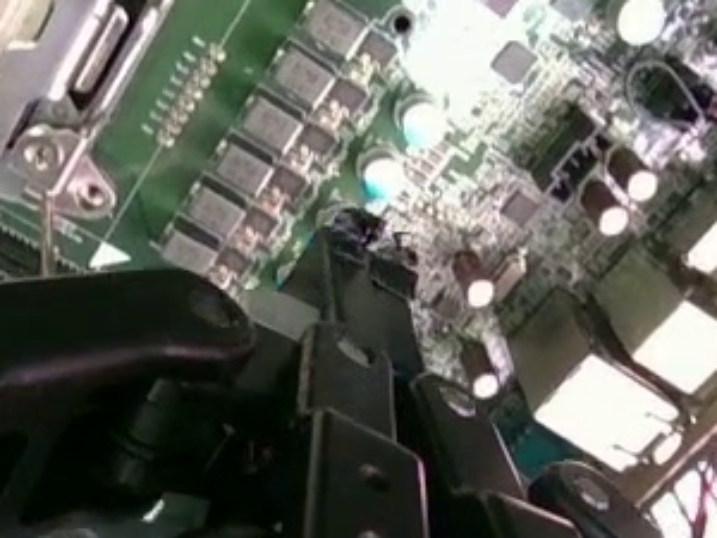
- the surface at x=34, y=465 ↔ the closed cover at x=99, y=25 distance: 99 millimeters
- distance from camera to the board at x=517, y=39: 180 millimeters
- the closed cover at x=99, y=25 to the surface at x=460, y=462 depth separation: 56 millimeters
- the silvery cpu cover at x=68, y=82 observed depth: 171 millimeters
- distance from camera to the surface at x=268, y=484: 97 millimeters
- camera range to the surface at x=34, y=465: 93 millimeters
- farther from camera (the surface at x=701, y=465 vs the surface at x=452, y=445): the surface at x=701, y=465
